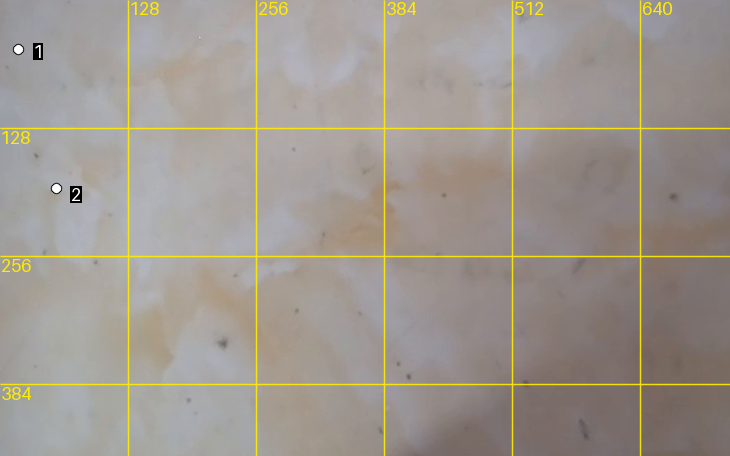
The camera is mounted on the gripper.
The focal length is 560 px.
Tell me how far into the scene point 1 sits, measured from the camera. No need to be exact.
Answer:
148mm
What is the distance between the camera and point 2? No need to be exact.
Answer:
138mm
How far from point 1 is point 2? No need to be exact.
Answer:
38mm
